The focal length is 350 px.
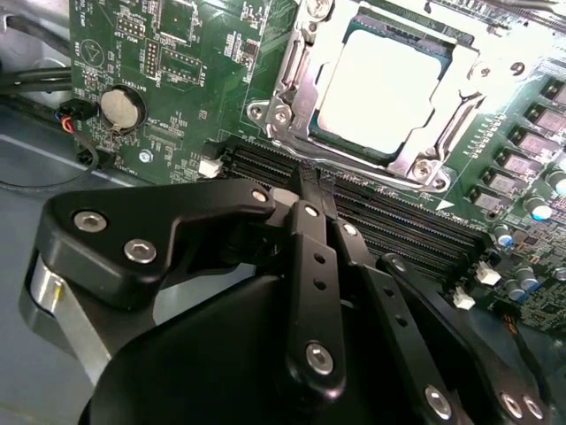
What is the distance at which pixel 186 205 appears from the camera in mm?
90

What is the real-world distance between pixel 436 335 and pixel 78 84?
0.196 m

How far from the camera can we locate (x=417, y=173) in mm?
161

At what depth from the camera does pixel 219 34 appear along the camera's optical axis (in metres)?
0.152

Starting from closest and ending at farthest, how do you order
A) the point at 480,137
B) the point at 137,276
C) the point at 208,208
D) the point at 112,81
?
the point at 137,276
the point at 208,208
the point at 480,137
the point at 112,81

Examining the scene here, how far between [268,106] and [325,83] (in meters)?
0.029

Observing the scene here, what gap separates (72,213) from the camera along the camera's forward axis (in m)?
0.071

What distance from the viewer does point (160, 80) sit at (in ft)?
0.552

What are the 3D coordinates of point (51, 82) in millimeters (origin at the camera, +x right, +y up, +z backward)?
(-126, 70, -190)

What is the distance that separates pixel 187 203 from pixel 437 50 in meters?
0.112

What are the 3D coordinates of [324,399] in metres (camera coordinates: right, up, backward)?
(0.007, -0.032, -0.058)

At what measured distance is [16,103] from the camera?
21.0cm

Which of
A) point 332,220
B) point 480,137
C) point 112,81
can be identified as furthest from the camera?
point 112,81

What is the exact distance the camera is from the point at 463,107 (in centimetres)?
14.3

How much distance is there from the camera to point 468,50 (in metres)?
0.132

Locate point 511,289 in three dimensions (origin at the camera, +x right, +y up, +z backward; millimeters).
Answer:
(122, -42, -184)

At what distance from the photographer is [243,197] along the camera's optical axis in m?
0.106

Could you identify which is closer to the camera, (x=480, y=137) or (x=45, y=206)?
(x=45, y=206)

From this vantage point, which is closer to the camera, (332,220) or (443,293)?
(332,220)

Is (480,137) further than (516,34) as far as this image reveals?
Yes

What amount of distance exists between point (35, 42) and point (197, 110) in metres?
0.101

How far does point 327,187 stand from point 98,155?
12.2cm

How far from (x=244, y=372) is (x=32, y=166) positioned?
0.184 metres
